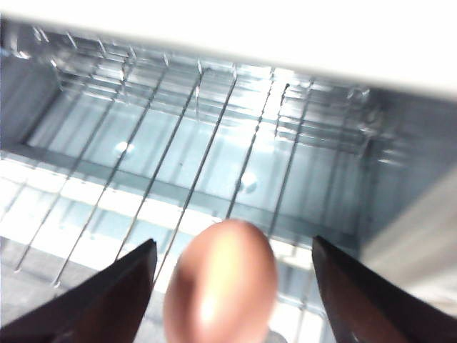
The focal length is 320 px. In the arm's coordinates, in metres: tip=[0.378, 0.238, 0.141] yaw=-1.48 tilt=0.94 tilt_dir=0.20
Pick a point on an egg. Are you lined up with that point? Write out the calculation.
Egg: pixel (221, 286)
Spot straight below the gripper: (236, 247)
Gap right in the picture ≈ -0.004 m
Gap up in the picture ≈ -0.016 m
Picture right, in the arm's axes = (cos(yaw), sin(yaw)) = (cos(-1.48), sin(-1.48)) = (0.091, -0.996)
Picture up, in the arm's axes = (-sin(yaw), cos(yaw)) = (0.996, 0.091)
Move = gap right × picture right + gap up × picture up = -0.004 × (0.091, -0.996) + (-0.016) × (0.996, 0.091) = (-0.016, 0.003) m
New position = tip + move = (0.378, 0.238) + (-0.016, 0.003) = (0.362, 0.241) m
Distance to move = √((-0.016)² + 0.003²) = 0.016 m
Lined up (within 0.02 m)? 0.016 < 0.02, so yes
